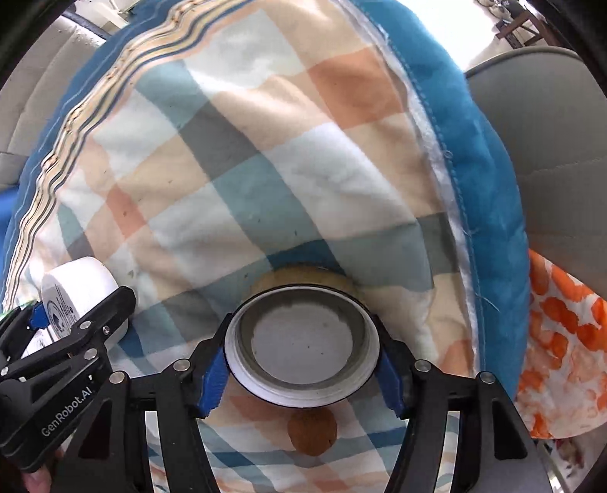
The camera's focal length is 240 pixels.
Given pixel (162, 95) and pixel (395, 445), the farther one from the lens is pixel (395, 445).
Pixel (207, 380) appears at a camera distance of 7.3 centimeters.
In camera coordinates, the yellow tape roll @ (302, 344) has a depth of 10.8 centimeters.
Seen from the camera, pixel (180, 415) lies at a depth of 4.9 centimeters.
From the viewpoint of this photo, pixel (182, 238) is 12.9 centimeters away.
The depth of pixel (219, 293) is 13.7 centimeters.
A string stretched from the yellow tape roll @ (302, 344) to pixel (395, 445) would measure 16.6 centimeters.
